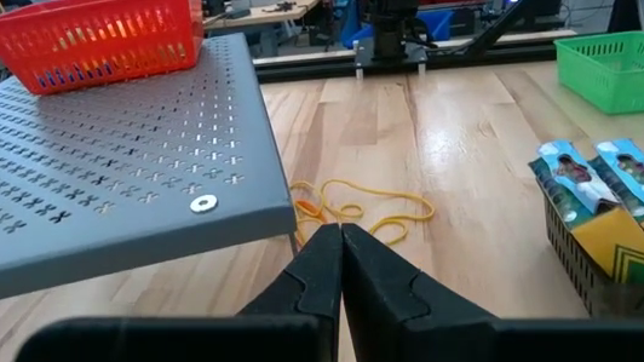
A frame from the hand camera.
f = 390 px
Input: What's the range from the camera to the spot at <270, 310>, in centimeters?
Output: About 6.1 centimeters.
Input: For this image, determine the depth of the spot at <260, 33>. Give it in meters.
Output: About 2.171 meters.
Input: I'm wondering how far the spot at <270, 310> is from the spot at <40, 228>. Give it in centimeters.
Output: About 11.5 centimeters.
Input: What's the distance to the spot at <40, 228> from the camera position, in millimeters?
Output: About 132 millimeters.
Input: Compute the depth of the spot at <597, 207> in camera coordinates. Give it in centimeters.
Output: About 21.5 centimeters.
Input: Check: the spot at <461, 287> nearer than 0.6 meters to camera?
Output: Yes.
